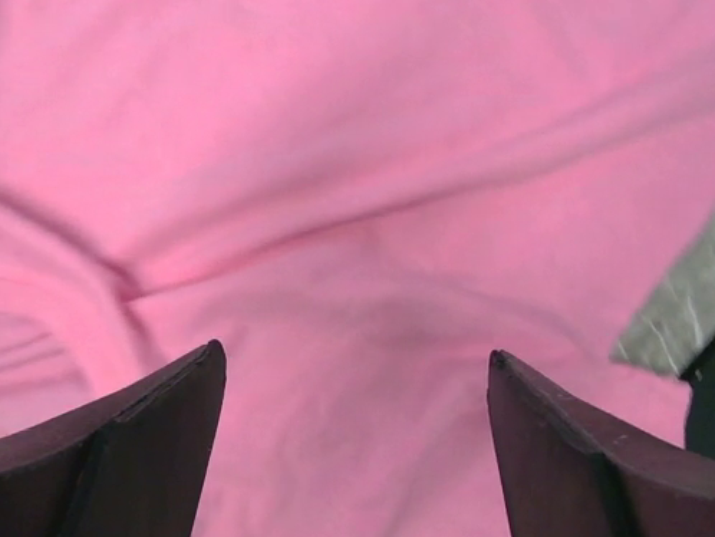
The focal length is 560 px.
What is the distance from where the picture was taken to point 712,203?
333 millimetres

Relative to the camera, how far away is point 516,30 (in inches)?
13.47

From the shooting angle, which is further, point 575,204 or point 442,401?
point 575,204

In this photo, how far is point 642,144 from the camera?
33.6cm

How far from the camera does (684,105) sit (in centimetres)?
34.3

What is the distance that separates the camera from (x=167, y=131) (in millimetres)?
313

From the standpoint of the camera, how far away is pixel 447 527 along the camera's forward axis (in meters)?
0.286

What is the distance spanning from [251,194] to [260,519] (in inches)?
6.69

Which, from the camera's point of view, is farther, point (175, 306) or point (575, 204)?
point (575, 204)

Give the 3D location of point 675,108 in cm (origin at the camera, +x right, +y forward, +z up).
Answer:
(19.6, 34.2, 9.9)

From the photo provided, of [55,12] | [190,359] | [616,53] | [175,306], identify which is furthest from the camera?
[616,53]

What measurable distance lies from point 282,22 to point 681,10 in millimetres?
252

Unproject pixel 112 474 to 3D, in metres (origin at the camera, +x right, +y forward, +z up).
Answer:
(-0.039, 0.089, -0.033)

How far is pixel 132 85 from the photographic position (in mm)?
316

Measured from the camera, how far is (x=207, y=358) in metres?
0.138

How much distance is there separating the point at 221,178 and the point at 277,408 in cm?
12.7

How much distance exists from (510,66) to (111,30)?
0.229 metres

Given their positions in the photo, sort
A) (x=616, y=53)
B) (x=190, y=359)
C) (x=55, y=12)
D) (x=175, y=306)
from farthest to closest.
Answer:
(x=616, y=53) → (x=55, y=12) → (x=175, y=306) → (x=190, y=359)

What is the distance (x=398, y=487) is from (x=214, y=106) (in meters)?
0.229

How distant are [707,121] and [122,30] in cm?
35.1

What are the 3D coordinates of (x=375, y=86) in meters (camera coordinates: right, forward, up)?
(0.011, 0.328, 0.104)

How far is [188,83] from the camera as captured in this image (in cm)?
31.9
